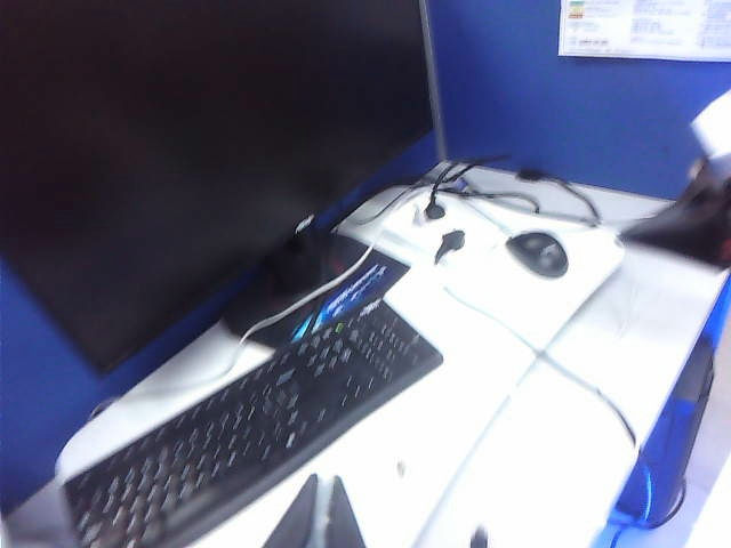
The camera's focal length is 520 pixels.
**Question:** How much distance lies between the mouse at [537, 254] and the keyboard at [251, 421], point to point? (in cm)
**Answer:** 44.0cm

**Question:** How wide must the gripper open to fit around the mouse at [537, 254]? (in cm)
**Answer:** 5.7cm

**Question:** Which is more close to camera, the mouse at [537, 254] or the keyboard at [251, 421]?
**Answer:** the keyboard

